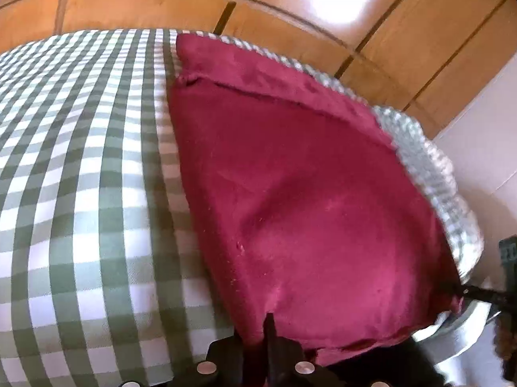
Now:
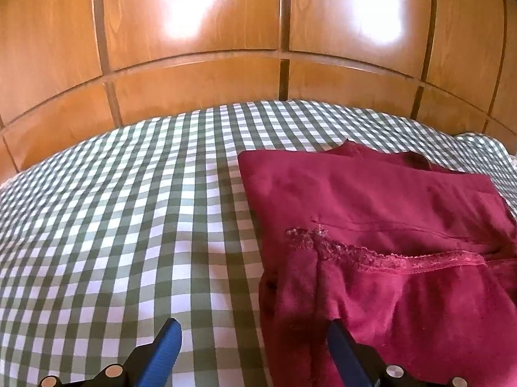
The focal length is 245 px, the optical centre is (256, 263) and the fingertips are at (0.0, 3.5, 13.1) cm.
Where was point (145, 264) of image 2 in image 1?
[58, 138]
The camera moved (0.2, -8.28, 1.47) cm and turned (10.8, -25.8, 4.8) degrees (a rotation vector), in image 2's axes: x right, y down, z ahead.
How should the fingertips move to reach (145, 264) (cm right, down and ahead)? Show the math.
In image 1: (58, 138)
Lens distortion: too large to triangulate
Depth: about 20.9 cm
Right of the camera: about -10.3 cm
Down from the camera: about 0.1 cm
From the fingertips = (right, down, depth) - fingertips = (-10.3, 0.1, 20.9) - (0.0, 3.5, 13.1) = (-10.3, -3.4, 7.8) cm
Is that point where the fingertips would close? no
